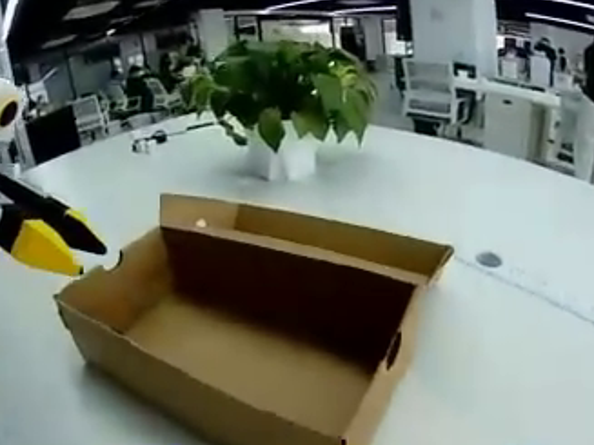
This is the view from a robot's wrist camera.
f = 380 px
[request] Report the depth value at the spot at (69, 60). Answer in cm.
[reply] The depth is 503.7 centimetres.
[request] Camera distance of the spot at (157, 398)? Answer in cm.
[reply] About 27.3 centimetres from the camera.
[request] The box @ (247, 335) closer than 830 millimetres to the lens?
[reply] Yes.
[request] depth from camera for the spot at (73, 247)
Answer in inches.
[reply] I'd estimate 10.4 inches.
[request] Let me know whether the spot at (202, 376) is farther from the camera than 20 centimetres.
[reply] Yes.
